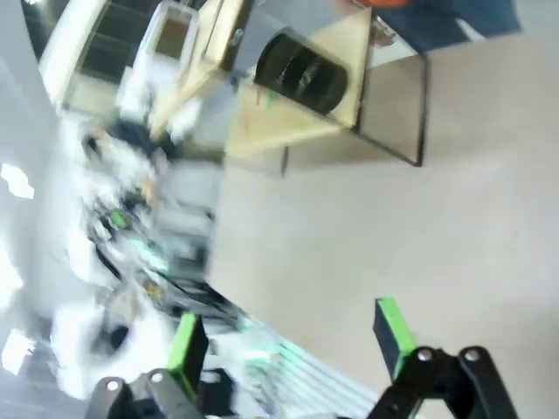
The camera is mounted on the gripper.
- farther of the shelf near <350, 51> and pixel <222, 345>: Pixel <222, 345>
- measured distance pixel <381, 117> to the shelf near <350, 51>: 21.9 centimeters
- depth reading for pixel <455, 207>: 42.0 centimeters
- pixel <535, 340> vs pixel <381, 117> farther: Pixel <381, 117>
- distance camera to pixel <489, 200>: 36.7 centimeters
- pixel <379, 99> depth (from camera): 60.4 centimeters
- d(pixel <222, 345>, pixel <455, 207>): 74.1 centimeters
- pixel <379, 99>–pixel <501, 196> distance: 34.6 centimeters
